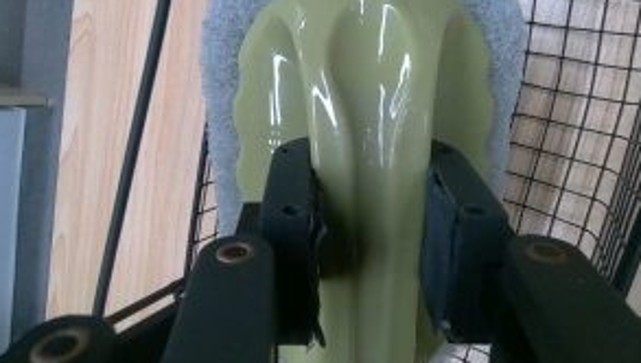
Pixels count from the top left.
<question>Estimate, in the real 3D scene, the distance from the spot at pixel column 14, row 200 to the spot at pixel column 180, row 193. Use meters.</question>
<answer>1.272 m</answer>
<question>Tell me how far it is between the spot at pixel column 399, row 12 and the spot at pixel column 143, row 219. Use meters.</question>
<answer>0.284 m</answer>
<question>depth of the spot at pixel column 180, row 193
Use meters.</question>
<answer>0.308 m</answer>
<question>Is the spot at pixel column 473, row 42 or is the spot at pixel column 143, row 219 the farther one from the camera?</question>
<answer>The spot at pixel column 143, row 219</answer>
<question>How far is the spot at pixel column 14, row 200 from where the picture was taken, in meters?</question>
<answer>1.320 m</answer>
<question>Depth to the spot at pixel column 399, row 12, please. Use meters.</question>
<answer>0.085 m</answer>
<question>The spot at pixel column 462, row 33 and the spot at pixel column 12, row 276: how much farther off is the second one, in meters?</question>
<answer>1.283 m</answer>
<question>Measure the spot at pixel column 12, row 276 to the spot at pixel column 473, row 42, straight line. Use meters.</question>
<answer>1.611 m</answer>
